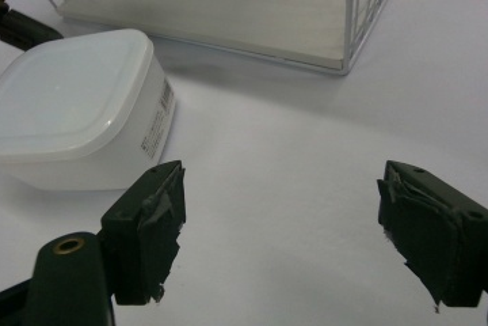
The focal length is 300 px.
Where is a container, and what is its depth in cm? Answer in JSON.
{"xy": [71, 118], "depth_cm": 18.1}
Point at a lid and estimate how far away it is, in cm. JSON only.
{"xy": [53, 112], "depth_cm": 18.8}
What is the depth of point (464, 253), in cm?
6.6
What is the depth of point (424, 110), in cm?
20.8
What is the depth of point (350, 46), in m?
0.218
